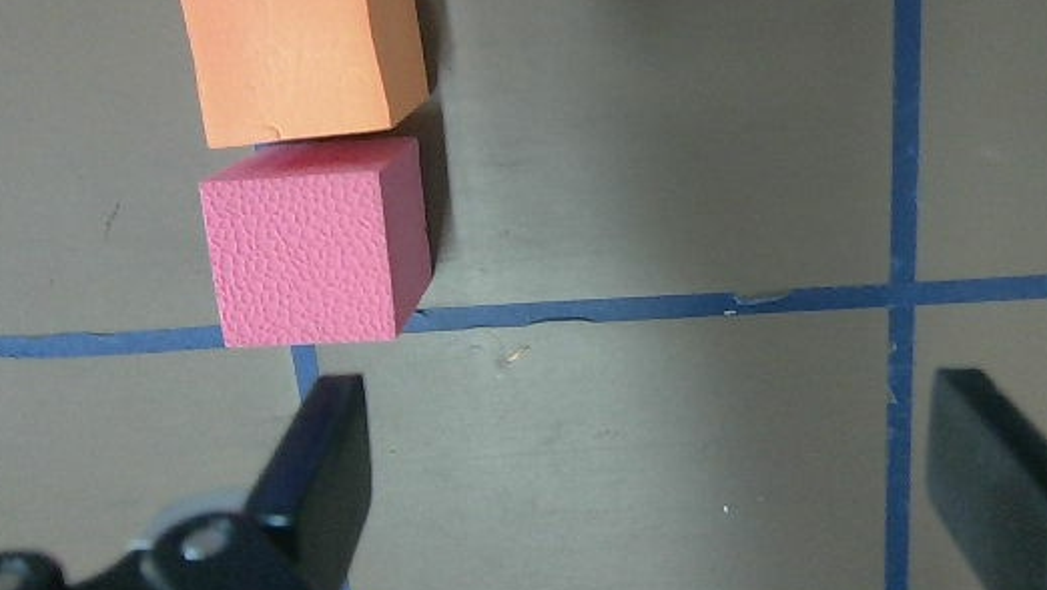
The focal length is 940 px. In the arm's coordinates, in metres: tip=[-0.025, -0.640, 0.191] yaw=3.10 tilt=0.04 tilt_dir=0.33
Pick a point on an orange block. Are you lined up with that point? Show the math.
Orange block: at (303, 31)
Going straight down, the gripper lands at: (642, 147)
Gap right in the picture ≈ -0.105 m
Gap up in the picture ≈ 0.050 m
Picture right, in the arm's axes = (cos(yaw), sin(yaw)) = (cos(3.10), sin(3.10)) = (-0.999, 0.042)
Picture up, in the arm's axes = (-sin(yaw), cos(yaw)) = (-0.042, -0.999)
Move = gap right × picture right + gap up × picture up = -0.105 × (-0.999, 0.042) + 0.050 × (-0.042, -0.999) = (0.103, -0.054) m
New position = tip + move = (-0.025, -0.640) + (0.103, -0.054) = (0.078, -0.694) m
Length of the move = √(0.103² + (-0.054)²) = 0.116 m
Lined up (within 0.02 m)? 0.116 ≥ 0.02, so no
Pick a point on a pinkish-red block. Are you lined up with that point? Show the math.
Pinkish-red block: at (315, 225)
Going straight down, the gripper lands at: (642, 147)
Gap right in the picture ≈ -0.108 m
Gap up in the picture ≈ -0.015 m
Picture right, in the arm's axes = (cos(yaw), sin(yaw)) = (cos(3.10), sin(3.10)) = (-0.999, 0.042)
Picture up, in the arm's axes = (-sin(yaw), cos(yaw)) = (-0.042, -0.999)
Move = gap right × picture right + gap up × picture up = -0.108 × (-0.999, 0.042) + (-0.015) × (-0.042, -0.999) = (0.109, 0.010) m
New position = tip + move = (-0.025, -0.640) + (0.109, 0.010) = (0.084, -0.630) m
Length of the move = √(0.109² + 0.010²) = 0.109 m
Lined up (within 0.02 m)? 0.109 ≥ 0.02, so no
